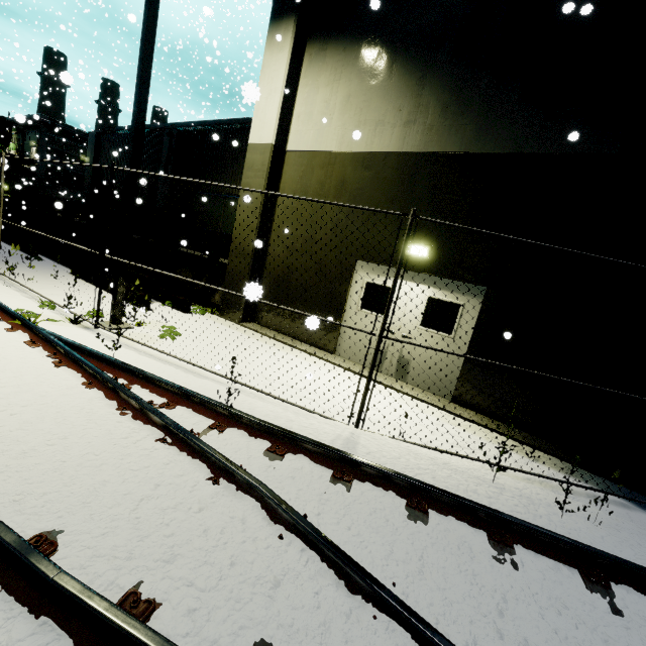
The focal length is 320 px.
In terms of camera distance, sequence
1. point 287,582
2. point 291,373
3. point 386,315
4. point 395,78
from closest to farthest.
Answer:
point 287,582 < point 386,315 < point 291,373 < point 395,78

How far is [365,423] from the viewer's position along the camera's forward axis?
5.09m

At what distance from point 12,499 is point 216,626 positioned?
1.71 meters

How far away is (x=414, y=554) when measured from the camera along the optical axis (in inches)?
99.3

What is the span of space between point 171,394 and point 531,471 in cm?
520

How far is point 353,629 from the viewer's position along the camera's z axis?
1.91 meters

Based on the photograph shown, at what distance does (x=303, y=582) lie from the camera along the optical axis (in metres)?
2.10

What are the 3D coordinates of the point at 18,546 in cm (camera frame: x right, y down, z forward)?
(-166, 122, 176)

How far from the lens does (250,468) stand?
3.10 m

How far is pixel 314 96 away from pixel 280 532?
9.63 meters

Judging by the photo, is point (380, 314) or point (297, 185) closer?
point (380, 314)

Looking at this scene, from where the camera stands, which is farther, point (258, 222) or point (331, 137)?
point (258, 222)

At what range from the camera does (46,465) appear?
2600 mm

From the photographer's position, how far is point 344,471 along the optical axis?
3223mm

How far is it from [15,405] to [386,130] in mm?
8104

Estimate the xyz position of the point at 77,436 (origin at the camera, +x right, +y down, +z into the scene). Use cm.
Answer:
(-232, 107, 304)

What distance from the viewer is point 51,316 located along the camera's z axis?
6223 millimetres

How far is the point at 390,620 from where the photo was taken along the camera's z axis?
1.99m

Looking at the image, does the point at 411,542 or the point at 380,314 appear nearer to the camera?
the point at 411,542

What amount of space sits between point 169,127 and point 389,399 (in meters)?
15.4

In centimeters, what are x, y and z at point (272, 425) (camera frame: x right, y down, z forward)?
(-57, 114, 358)

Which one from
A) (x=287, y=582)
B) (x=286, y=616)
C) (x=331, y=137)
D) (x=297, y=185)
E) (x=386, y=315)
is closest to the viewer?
(x=286, y=616)

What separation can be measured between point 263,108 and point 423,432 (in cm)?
897
